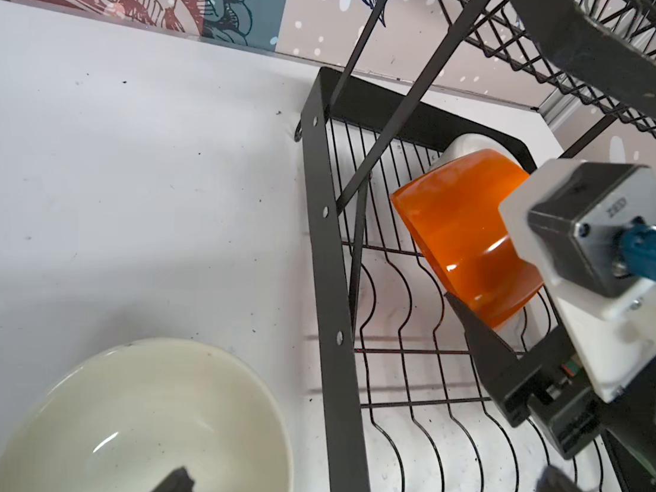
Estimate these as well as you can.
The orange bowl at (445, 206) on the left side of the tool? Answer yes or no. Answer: no
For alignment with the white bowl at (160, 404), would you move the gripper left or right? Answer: left
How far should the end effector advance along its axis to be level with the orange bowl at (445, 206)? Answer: around 6.9 in
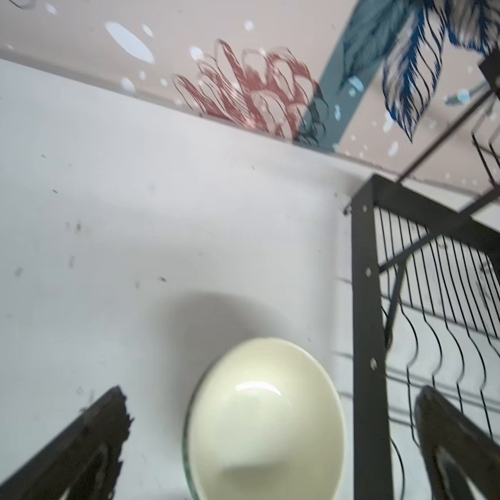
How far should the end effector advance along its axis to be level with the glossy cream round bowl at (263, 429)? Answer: around 3.6 in
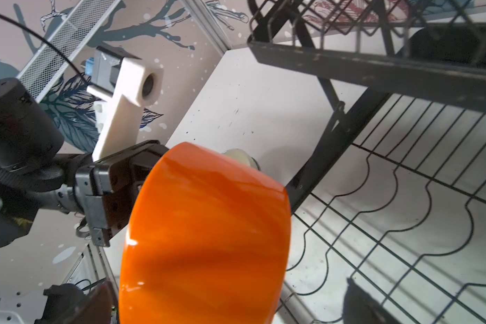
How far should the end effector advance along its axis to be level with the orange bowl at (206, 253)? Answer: around 0.6 in
